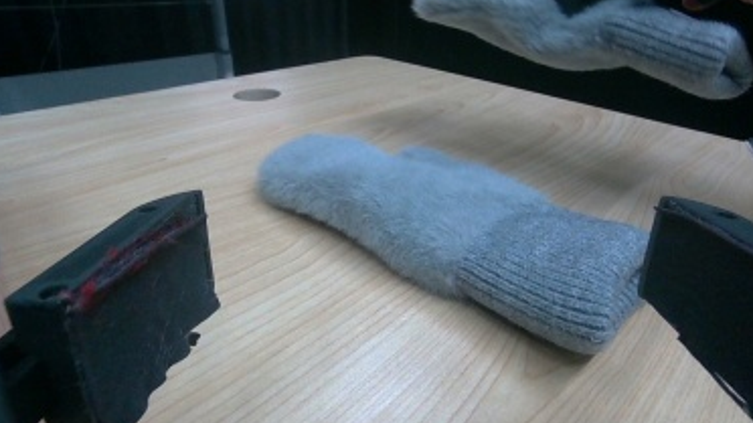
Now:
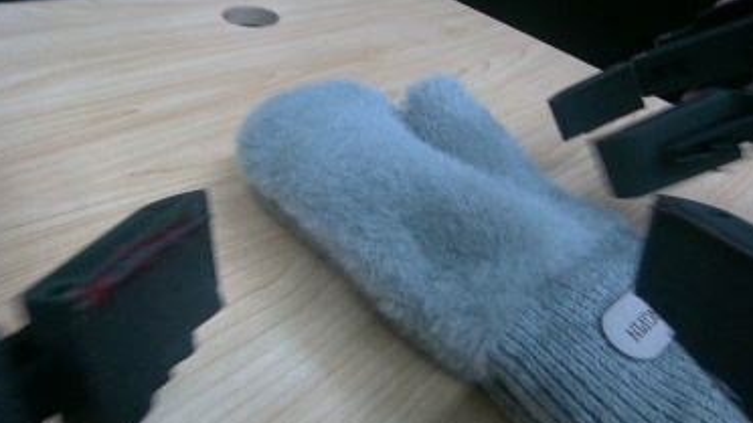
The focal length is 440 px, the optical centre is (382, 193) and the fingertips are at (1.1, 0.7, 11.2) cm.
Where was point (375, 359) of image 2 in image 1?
[374, 291]
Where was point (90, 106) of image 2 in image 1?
[129, 158]
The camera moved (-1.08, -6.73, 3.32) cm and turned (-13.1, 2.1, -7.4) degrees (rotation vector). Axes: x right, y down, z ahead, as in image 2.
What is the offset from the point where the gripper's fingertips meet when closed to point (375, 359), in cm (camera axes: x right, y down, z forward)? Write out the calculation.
Same point in image 1: (374, 291)
Lens distortion: small
Corrected for the turn = (374, 291) rotated by (13.1, -2.1, 7.4) degrees = (352, 186)
Shift in y = 186 − 359 = -173 px
Pixels from centre = 186 − 193 = -7 px
Depth = (focal length × move down − pixels from centre × move ahead) / shift = (440 × (-6.73) − (-7) × 3.32) / (-173) = (-2961.2 − (-23.24)) / (-173) = -2937.96 / (-173) = 17.0 cm
Right of the camera = (x − centre x) × depth / focal length = (375 − 382) × 17.0 / 440 = -0.3 cm
Down from the camera = (y − centre y) × depth / focal length = (359 − 193) × 17.0 / 440 = 6.4 cm
Offset = (right, down, depth) − fingertips = (-0.3, 6.4, 17.0) − (1.1, 0.7, 11.2) = (-1.4, 5.7, 5.8) cm
Between the fingers? no
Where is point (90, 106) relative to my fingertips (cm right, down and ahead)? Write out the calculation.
Same point in image 1: (129, 158)
Lens distortion: small
Corrected for the turn = (129, 158) rotated by (13.1, -2.1, 7.4) degrees = (106, 14)
Shift in y = 14 − 106 = -92 px
Pixels from centre = 14 − 193 = -179 px
Depth = (focal length × move down − pixels from centre × move ahead) / shift = (440 × (-6.73) − (-179) × 3.32) / (-92) = (-2961.2 − (-594.28)) / (-92) = -2366.92 / (-92) = 25.7 cm
Right of the camera ≈ -17.2 cm
Down from the camera ≈ -5.2 cm
Offset = (right, down, depth) − fingertips = (-17.2, -5.2, 25.7) − (1.1, 0.7, 11.2) = (-18.3, -5.9, 14.5) cm
Between the fingers? no
